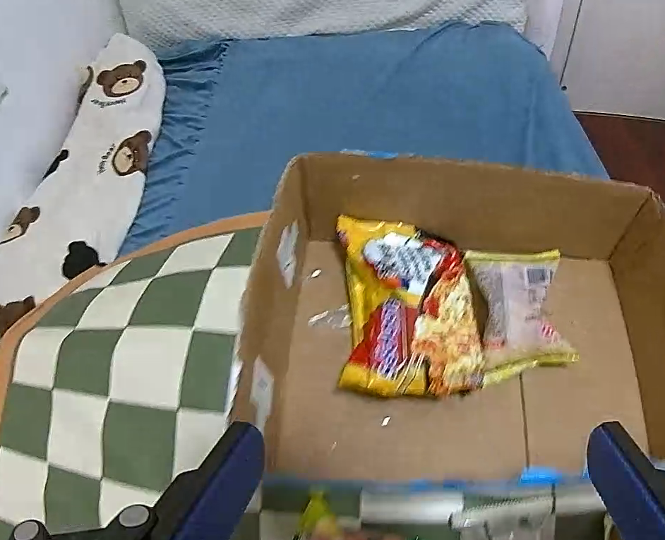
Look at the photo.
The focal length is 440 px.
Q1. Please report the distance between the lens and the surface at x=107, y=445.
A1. The depth is 33 cm.

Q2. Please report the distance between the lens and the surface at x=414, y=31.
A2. The depth is 128 cm.

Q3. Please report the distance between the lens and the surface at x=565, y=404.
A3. The depth is 31 cm.

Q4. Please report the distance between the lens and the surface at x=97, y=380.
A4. The depth is 36 cm.

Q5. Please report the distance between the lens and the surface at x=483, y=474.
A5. The depth is 28 cm.

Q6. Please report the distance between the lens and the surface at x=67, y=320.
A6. The depth is 43 cm.

